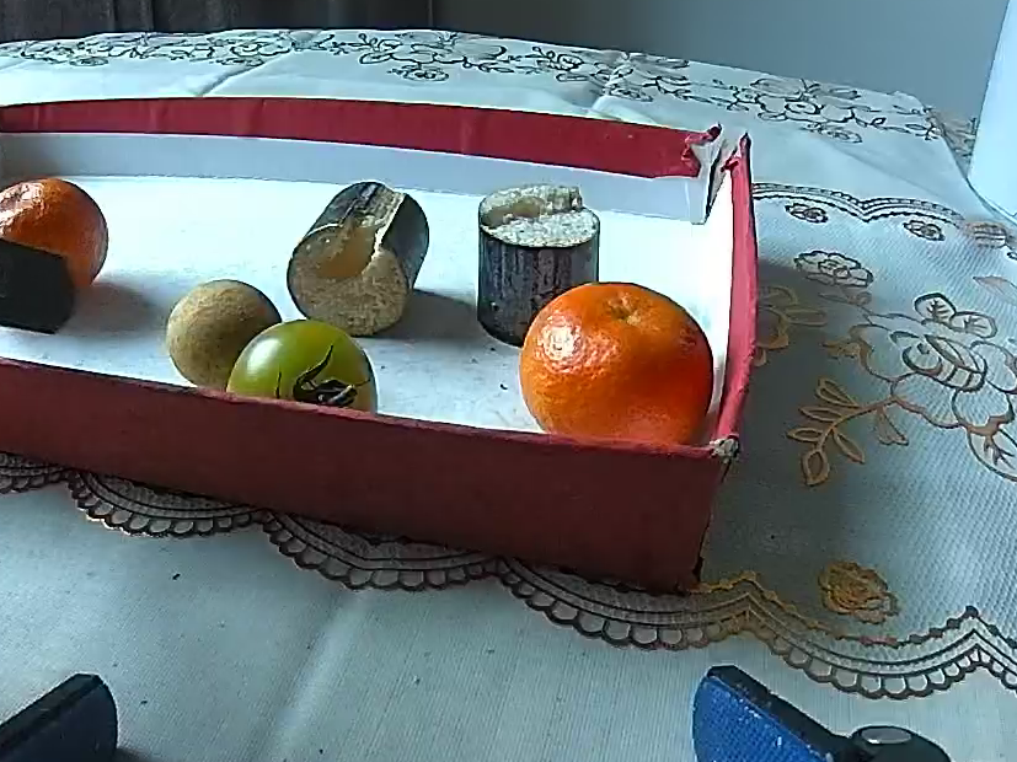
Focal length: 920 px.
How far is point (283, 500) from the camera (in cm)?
19.1
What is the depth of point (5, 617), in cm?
17.5
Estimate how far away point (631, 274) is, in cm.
28.2
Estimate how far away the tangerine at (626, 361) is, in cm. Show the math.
True size ≈ 4.2 cm
Edge pixels: (521, 354), (712, 368)
Size in pixels = √((712 - 521)² + (368 - 354)²) = 192 px
Distance from the camera = focal length × true size / size in pixels = 920 × 4.2 / 192 = 20.1 cm
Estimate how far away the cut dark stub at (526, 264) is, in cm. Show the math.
True size ≈ 3.2 cm
Edge pixels: (480, 264), (597, 266)
Size in pixels = √((597 - 480)² + (266 - 264)²) = 117 px
Distance from the camera = focal length × true size / size in pixels = 920 × 3.2 / 117 = 25.2 cm
